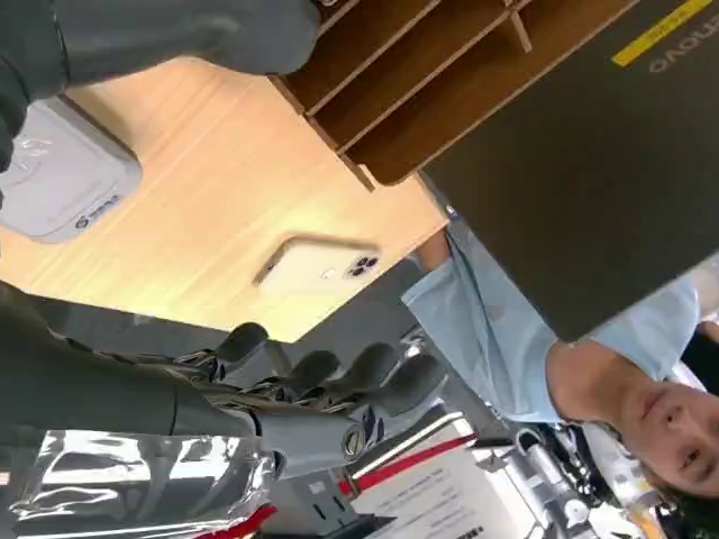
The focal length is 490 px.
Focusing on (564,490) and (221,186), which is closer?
(221,186)

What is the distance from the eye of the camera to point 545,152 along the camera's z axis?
323 millimetres

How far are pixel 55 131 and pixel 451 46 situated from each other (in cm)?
20.8

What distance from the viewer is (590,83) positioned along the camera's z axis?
1.075 feet

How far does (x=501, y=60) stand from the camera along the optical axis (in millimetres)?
242

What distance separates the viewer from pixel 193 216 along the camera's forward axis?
0.39 meters

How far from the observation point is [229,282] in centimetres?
49.5

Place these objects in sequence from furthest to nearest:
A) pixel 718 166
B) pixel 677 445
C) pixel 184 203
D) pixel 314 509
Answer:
pixel 314 509
pixel 677 445
pixel 184 203
pixel 718 166

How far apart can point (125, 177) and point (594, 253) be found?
0.28 m

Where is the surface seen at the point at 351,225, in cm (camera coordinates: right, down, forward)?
(-1.0, -4.8, 53.0)

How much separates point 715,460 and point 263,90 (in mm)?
724

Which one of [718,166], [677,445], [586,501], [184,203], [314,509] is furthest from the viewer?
[586,501]

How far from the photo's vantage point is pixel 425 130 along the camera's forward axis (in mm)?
249

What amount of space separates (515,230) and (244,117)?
0.652 ft

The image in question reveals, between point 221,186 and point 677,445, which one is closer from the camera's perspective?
point 221,186

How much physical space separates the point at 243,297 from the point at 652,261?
39.0 cm

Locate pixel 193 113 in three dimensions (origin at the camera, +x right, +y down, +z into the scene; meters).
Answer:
(-0.109, -0.103, 0.313)

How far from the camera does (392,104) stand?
23.1 centimetres

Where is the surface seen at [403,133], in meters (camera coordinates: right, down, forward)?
(0.022, -0.070, 0.253)

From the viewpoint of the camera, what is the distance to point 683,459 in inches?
26.70

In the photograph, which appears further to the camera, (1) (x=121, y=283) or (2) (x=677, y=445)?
(2) (x=677, y=445)

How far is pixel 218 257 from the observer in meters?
0.45
